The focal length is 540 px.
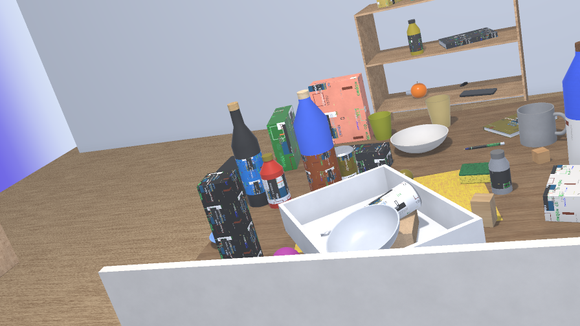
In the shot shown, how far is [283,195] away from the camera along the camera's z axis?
1497mm

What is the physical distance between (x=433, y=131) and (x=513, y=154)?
291mm

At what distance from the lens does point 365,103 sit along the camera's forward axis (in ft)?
5.962

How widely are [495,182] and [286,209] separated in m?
0.490

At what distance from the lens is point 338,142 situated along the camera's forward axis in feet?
6.152

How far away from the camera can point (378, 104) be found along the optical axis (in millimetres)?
2549

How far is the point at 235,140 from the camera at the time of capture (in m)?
1.493

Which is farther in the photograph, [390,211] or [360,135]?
[360,135]

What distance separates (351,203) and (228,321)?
0.514 m

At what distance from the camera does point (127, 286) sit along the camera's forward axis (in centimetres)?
104.2

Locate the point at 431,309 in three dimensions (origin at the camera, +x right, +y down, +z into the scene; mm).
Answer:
(224, 232, 862)

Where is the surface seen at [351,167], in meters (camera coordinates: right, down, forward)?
(0.165, 0.013, 1.472)

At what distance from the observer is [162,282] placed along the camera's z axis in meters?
1.011

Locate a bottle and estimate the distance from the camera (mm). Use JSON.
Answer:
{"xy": [247, 158], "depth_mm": 1497}

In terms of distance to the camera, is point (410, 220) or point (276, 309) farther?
point (410, 220)

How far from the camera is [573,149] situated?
1194 millimetres

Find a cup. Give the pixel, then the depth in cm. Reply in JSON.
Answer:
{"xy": [439, 109], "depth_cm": 172.3}

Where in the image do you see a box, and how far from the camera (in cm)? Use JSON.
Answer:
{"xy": [229, 215], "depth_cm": 115.9}

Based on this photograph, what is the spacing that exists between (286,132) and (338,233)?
1.998ft

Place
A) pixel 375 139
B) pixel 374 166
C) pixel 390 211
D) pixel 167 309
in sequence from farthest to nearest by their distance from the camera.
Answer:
pixel 375 139 → pixel 374 166 → pixel 390 211 → pixel 167 309
